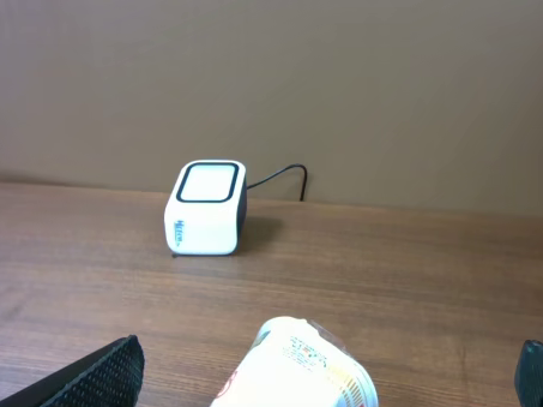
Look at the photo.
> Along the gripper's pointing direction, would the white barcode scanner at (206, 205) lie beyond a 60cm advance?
No
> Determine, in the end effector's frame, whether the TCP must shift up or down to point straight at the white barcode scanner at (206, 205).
Down
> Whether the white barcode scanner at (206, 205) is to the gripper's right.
No
